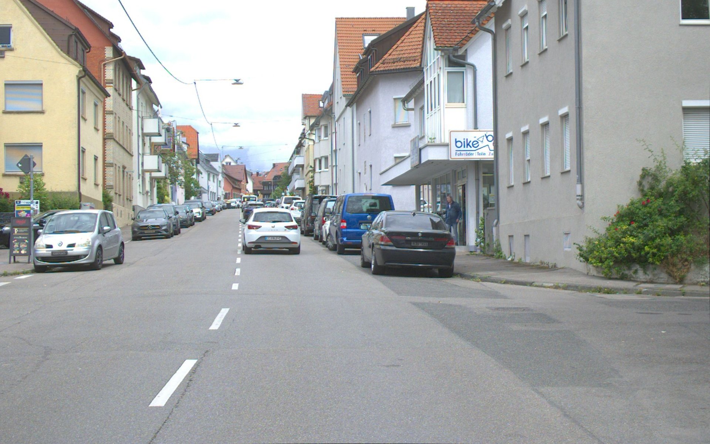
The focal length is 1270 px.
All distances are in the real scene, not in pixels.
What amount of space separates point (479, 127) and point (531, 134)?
8.95 metres

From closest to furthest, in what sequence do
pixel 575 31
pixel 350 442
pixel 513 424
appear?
pixel 350 442
pixel 513 424
pixel 575 31

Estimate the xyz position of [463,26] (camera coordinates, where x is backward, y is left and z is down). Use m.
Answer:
(-42.32, -3.70, -6.35)

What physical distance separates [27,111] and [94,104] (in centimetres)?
442

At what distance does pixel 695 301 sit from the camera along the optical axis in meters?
21.7

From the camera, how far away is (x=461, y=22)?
139 ft

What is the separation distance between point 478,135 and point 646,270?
15.6 metres

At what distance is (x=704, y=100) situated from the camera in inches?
1040

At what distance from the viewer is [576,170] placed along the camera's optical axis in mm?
28230

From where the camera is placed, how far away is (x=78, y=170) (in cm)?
5933

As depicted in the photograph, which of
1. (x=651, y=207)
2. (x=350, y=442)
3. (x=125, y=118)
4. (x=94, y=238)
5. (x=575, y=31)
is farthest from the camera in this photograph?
(x=125, y=118)

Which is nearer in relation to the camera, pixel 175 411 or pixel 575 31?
pixel 175 411

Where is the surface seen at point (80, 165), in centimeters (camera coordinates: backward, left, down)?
(-5932, 1276, -242)

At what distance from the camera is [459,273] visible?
96.0 ft

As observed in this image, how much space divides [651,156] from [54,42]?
3939 cm

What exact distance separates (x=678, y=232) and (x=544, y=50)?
730cm

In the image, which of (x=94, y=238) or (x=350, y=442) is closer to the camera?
(x=350, y=442)

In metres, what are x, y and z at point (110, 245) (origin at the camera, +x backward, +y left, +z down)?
(-32.60, 6.23, 0.72)

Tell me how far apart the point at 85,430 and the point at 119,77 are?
68518 mm

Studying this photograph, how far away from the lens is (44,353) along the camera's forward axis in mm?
13944

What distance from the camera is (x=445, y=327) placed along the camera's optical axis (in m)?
16.3

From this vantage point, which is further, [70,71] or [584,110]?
[70,71]

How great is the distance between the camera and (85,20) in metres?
75.5
